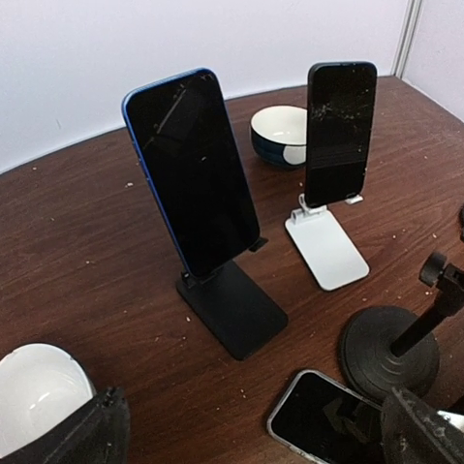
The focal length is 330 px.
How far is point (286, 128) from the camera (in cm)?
49.4
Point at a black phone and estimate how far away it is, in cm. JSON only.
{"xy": [323, 420], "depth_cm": 26.0}
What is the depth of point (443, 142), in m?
0.568
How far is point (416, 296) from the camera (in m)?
0.352
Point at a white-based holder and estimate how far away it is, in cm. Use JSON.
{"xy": [335, 262], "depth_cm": 37.3}
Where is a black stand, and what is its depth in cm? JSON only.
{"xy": [234, 308], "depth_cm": 33.4}
